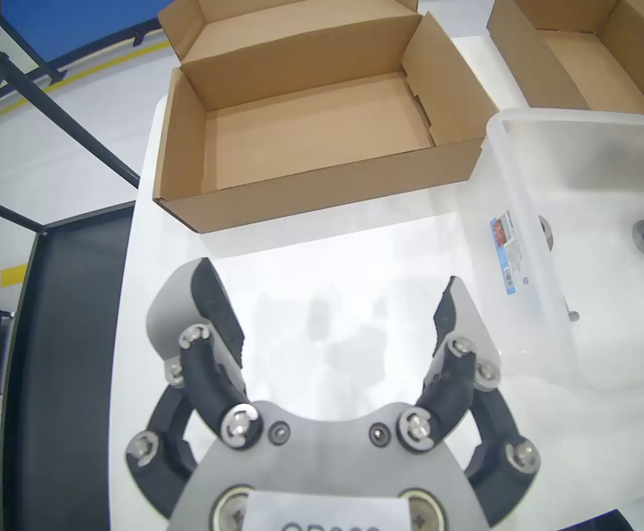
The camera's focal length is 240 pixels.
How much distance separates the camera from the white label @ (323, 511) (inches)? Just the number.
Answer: 1.9
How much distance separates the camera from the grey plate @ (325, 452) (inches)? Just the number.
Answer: 2.3
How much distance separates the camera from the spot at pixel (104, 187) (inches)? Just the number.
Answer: 40.9
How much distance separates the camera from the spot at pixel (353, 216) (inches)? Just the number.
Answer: 10.2
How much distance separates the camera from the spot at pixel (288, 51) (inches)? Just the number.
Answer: 11.3
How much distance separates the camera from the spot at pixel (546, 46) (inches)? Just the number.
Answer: 9.3
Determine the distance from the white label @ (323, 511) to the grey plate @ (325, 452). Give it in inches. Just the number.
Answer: 0.4
